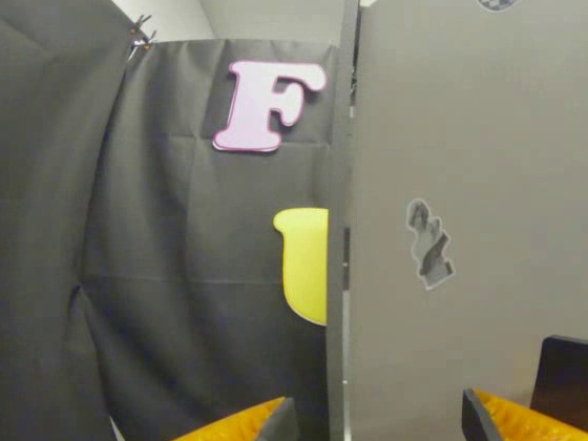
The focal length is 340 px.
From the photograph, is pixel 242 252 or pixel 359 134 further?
pixel 242 252

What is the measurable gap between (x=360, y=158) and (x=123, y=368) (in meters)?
0.825

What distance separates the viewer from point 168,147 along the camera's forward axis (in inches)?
32.97

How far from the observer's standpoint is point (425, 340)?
0.645 feet

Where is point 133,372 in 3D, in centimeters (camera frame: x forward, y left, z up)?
(71.7, 44.1, -42.2)

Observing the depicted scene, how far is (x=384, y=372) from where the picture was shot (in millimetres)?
237

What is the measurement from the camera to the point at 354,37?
314 mm

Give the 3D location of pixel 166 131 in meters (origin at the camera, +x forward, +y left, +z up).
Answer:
(0.844, 0.358, 0.267)

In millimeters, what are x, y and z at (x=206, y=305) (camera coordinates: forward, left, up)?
(774, 220, -225)

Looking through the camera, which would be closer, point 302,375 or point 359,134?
point 359,134

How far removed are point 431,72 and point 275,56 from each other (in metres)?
0.858

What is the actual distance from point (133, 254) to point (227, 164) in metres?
0.349

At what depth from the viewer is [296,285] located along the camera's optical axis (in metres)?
0.787

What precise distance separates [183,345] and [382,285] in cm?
67.7

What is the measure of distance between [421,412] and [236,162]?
2.518 feet

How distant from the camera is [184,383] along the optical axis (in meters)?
0.733

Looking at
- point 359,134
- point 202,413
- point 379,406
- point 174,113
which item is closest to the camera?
point 379,406

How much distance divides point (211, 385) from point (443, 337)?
0.746 metres

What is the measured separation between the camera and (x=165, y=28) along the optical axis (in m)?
1.513

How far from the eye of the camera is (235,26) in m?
2.149

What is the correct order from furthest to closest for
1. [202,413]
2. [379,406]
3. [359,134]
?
[202,413], [359,134], [379,406]

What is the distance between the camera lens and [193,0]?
174.2 cm

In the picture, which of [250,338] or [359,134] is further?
[250,338]
